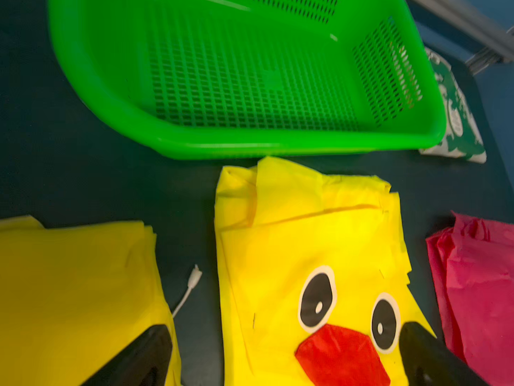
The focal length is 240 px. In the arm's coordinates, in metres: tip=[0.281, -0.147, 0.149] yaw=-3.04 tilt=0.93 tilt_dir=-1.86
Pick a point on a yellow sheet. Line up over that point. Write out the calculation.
Yellow sheet: pixel (299, 220)
Going straight down, the gripper lands at: (219, 296)
Error right in the picture ~ 0.069 m
Error up in the picture ~ 0.064 m
Picture right, in the arm's axes = (cos(yaw), sin(yaw)) = (cos(-3.04), sin(-3.04)) = (-0.995, -0.101)
Picture up, in the arm's axes = (-sin(yaw), cos(yaw)) = (0.101, -0.995)
Move = error right * picture right + error up * picture up = 0.069 * (-0.995, -0.101) + 0.064 * (0.101, -0.995) = (-0.062, -0.071) m
Target = tip + move = (0.281, -0.147) + (-0.062, -0.071) = (0.219, -0.218) m
Length of the move = sqrt((-0.062)**2 + (-0.071)**2) = 0.094 m
Lined up before moving (within 0.02 m)? 0.094 >= 0.02, so no
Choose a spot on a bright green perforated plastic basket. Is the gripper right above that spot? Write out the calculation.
Bright green perforated plastic basket: pixel (219, 58)
Going straight down, the gripper lands at: (219, 296)
Error right in the picture ~ -0.025 m
Error up in the picture ~ 0.241 m
Picture right, in the arm's axes = (cos(yaw), sin(yaw)) = (cos(-3.04), sin(-3.04)) = (-0.995, -0.101)
Picture up, in the arm's axes = (-sin(yaw), cos(yaw)) = (0.101, -0.995)
Move = error right * picture right + error up * picture up = -0.025 * (-0.995, -0.101) + 0.241 * (0.101, -0.995) = (0.049, -0.237) m
Target = tip + move = (0.281, -0.147) + (0.049, -0.237) = (0.330, -0.384) m
Length of the move = sqrt(0.049**2 + (-0.237)**2) = 0.242 m
Lined up (within 0.02 m)? 0.242 >= 0.02, so no
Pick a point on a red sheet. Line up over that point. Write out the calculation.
Red sheet: pixel (499, 323)
Going straight down, the gripper lands at: (219, 296)
Error right in the picture ~ 0.396 m
Error up in the picture ~ -0.043 m
Picture right, in the arm's axes = (cos(yaw), sin(yaw)) = (cos(-3.04), sin(-3.04)) = (-0.995, -0.101)
Picture up, in the arm's axes = (-sin(yaw), cos(yaw)) = (0.101, -0.995)
Move = error right * picture right + error up * picture up = 0.396 * (-0.995, -0.101) + (-0.043) * (0.101, -0.995) = (-0.398, 0.003) m
Target = tip + move = (0.281, -0.147) + (-0.398, 0.003) = (-0.117, -0.144) m
Length of the move = sqrt((-0.398)**2 + 0.003**2) = 0.398 m
Lined up before moving (within 0.02 m)? 0.398 >= 0.02, so no
